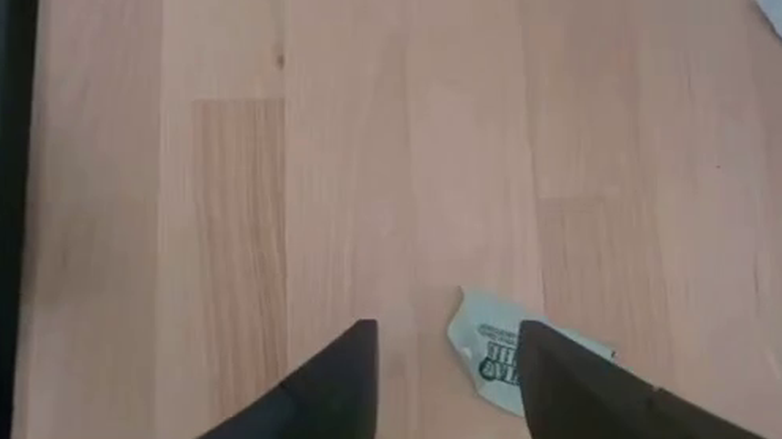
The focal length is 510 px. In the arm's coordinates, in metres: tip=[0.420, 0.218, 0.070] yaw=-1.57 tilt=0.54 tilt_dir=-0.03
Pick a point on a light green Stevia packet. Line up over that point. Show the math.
Light green Stevia packet: at (482, 332)
Going straight down, the gripper lands at: (421, 348)
Error right in the picture ≈ 0.022 m
Error up in the picture ≈ 0.006 m
Picture right, in the arm's axes = (cos(yaw), sin(yaw)) = (cos(-1.57), sin(-1.57)) = (0.001, -1.000)
Picture up, in the arm's axes = (-sin(yaw), cos(yaw)) = (1.000, 0.001)
Move = error right × picture right + error up × picture up = 0.022 × (0.001, -1.000) + 0.006 × (1.000, 0.001) = (0.006, -0.022) m
Target = tip + move = (0.420, 0.218) + (0.006, -0.022) = (0.426, 0.196) m
Length of the move = √(0.006² + (-0.022)²) = 0.023 m
Lined up before the move (within 0.02 m)? 0.023 ≥ 0.02, so no
